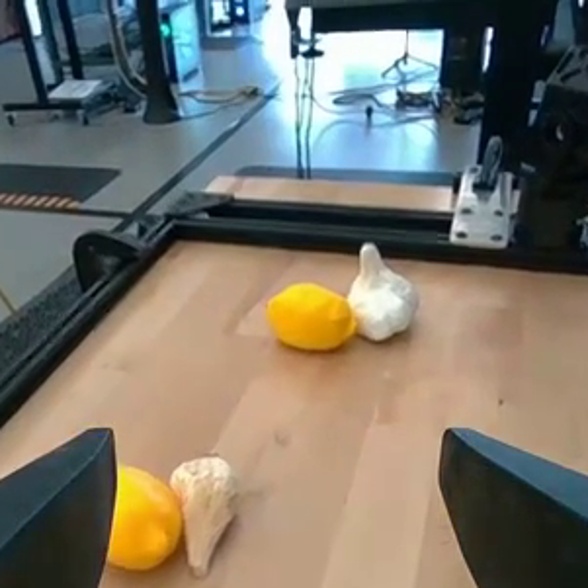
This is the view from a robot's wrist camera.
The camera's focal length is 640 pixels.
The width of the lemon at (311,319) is 6.6 centimeters.
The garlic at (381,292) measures 5.4 centimeters across.
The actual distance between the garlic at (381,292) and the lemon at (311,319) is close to 6.0 centimeters.
